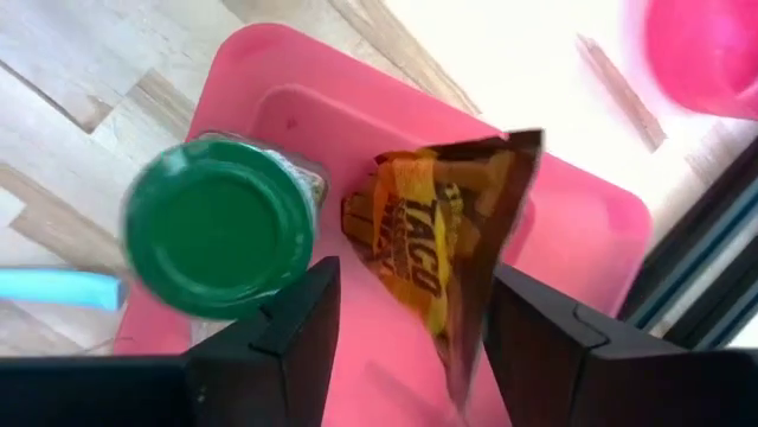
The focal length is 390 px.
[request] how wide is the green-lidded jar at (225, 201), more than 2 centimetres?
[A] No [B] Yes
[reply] [B]
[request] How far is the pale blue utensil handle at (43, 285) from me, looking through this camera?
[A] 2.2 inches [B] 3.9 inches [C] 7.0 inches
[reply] [C]
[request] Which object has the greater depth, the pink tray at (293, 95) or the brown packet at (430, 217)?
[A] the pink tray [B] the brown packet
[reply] [A]
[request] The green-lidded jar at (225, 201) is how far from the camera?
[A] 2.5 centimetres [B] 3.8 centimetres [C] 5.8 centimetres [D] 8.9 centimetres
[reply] [D]
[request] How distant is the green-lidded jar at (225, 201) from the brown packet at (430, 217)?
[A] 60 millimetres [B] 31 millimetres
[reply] [A]
